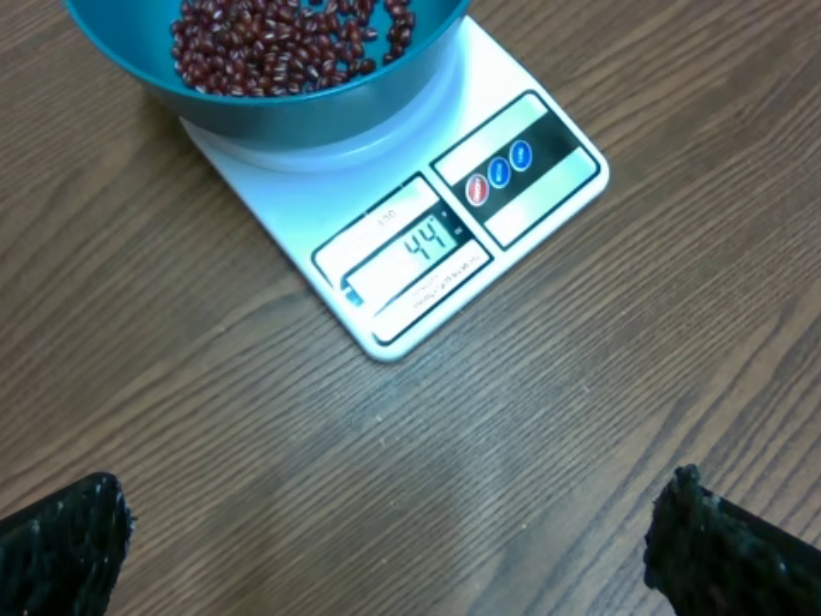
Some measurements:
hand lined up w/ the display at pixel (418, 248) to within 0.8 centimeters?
Nope.
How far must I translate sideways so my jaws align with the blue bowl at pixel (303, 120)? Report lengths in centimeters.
3 centimeters to the left.
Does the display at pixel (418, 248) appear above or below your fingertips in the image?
Above.
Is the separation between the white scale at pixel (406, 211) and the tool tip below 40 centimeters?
Yep.
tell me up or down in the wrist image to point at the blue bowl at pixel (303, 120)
Up.
